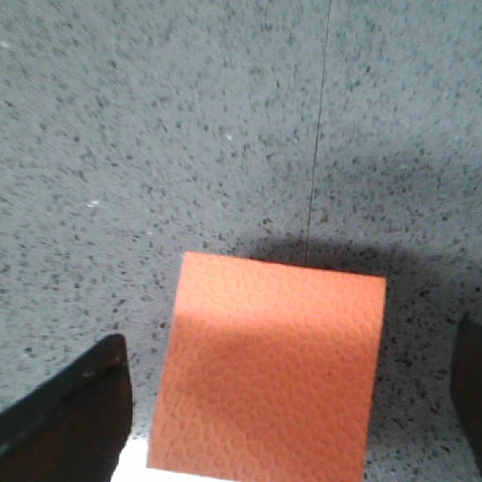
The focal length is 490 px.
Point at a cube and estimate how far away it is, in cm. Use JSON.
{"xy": [270, 367], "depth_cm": 14.0}
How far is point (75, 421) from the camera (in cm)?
8.8
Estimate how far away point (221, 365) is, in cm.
14.1
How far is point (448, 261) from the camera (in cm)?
20.6
